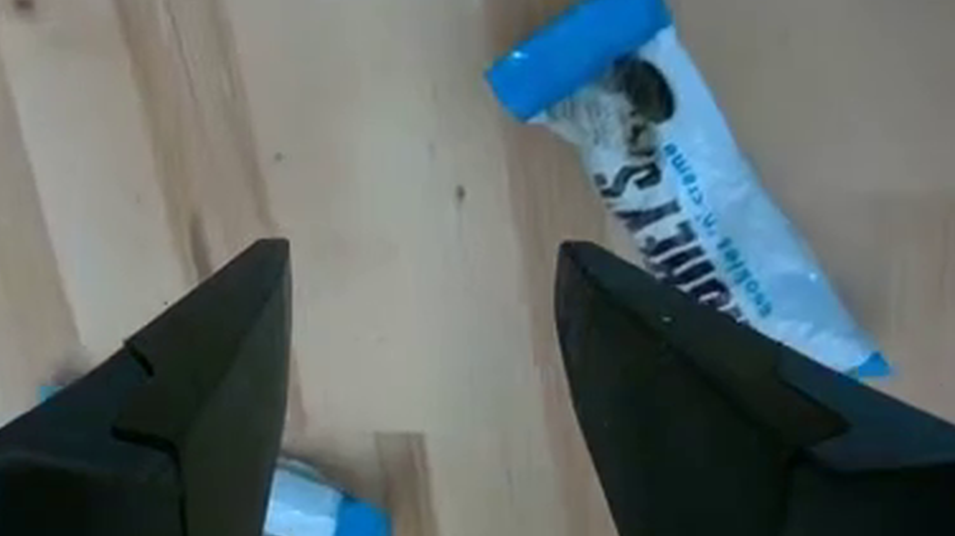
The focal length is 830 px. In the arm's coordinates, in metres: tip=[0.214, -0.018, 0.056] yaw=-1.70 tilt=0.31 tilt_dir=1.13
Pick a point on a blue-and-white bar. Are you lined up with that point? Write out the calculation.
Blue-and-white bar: at (692, 191)
Going straight down, the gripper lands at: (509, 160)
Gap right in the image: about 0.034 m
Gap up in the image: about 0.001 m
Image right, in the arm's axes = (cos(yaw), sin(yaw)) = (cos(-1.70), sin(-1.70)) = (-0.129, -0.992)
Image up, in the arm's axes = (-sin(yaw), cos(yaw)) = (0.992, -0.129)
Move = gap right * image right + gap up * image up = 0.034 * (-0.129, -0.992) + 0.001 * (0.992, -0.129) = (-0.003, -0.034) m
New position = tip + move = (0.214, -0.018) + (-0.003, -0.034) = (0.211, -0.052) m
Distance to move = sqrt((-0.003)^2 + (-0.034)^2) = 0.034 m
Lined up (within 0.02 m)? 0.034 >= 0.02, so no
